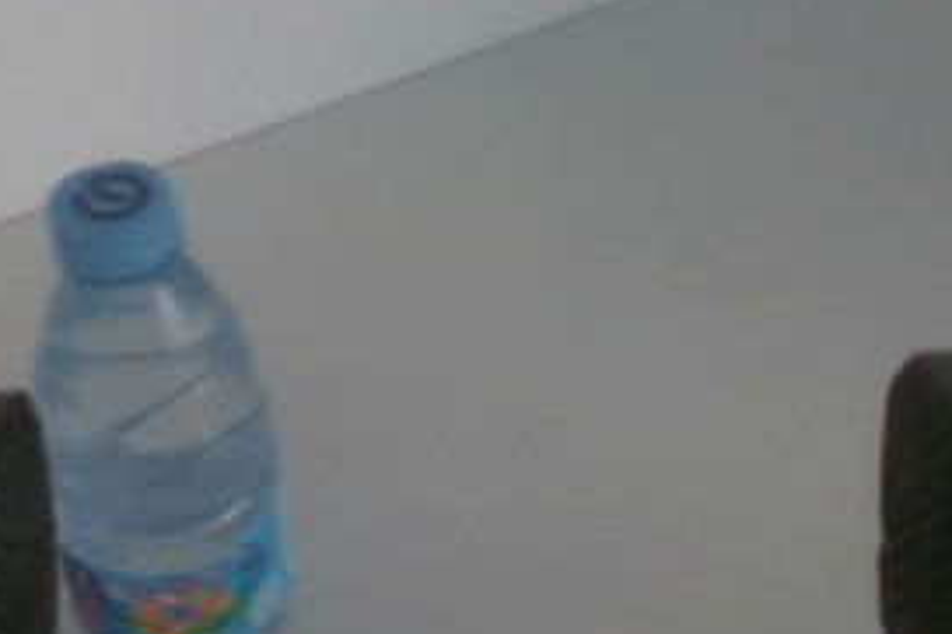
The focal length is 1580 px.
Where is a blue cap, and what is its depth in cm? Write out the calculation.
Pixel: (113, 208)
Endpoints: (52, 235), (176, 210)
Size in pixels = sqrt((176 - 52)^2 + (235 - 210)^2) = 126 px
Physical size: about 3.0 cm
Depth = focal length * physical size / size in pixels = 1580 * 3.0 / 126 = 37.6 cm
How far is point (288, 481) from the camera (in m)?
0.527
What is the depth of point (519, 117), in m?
0.700
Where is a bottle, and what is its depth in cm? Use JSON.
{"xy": [152, 394], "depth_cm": 40.3}
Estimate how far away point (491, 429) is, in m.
0.543
